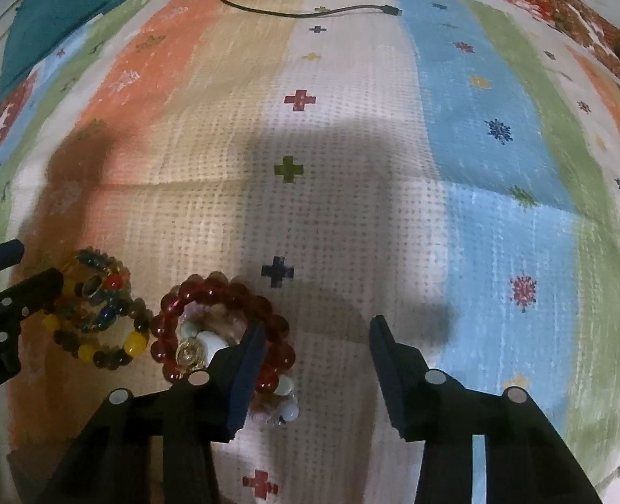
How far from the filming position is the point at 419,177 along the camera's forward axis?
0.472 feet

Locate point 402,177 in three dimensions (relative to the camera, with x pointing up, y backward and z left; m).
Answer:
(0.041, -0.145, -0.050)

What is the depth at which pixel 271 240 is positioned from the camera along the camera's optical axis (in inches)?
5.62

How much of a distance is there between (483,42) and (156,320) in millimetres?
383

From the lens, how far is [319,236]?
0.141m

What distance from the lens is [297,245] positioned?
14.1 cm

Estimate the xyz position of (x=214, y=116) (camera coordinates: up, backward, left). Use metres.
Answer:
(0.093, -0.170, 0.066)

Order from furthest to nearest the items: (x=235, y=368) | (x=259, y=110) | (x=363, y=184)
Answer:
(x=259, y=110) > (x=363, y=184) > (x=235, y=368)

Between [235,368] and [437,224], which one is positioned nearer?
[235,368]

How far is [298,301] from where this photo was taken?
13.3cm

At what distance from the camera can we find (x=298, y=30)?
199 mm

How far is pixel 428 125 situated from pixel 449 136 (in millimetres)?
16

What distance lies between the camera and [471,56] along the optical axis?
0.187 m

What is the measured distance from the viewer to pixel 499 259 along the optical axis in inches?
5.15

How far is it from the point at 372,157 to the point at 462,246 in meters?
0.070

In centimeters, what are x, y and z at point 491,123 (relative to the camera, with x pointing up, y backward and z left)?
(9.5, -15.9, -13.1)

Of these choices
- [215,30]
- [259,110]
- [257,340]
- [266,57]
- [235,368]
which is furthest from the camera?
[215,30]

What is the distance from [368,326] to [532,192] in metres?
0.141

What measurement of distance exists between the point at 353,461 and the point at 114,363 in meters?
0.138

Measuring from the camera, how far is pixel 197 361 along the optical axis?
0.405 ft

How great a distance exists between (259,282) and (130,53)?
1.028 ft

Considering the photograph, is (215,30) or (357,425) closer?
(357,425)

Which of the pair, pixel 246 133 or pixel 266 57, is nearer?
pixel 246 133
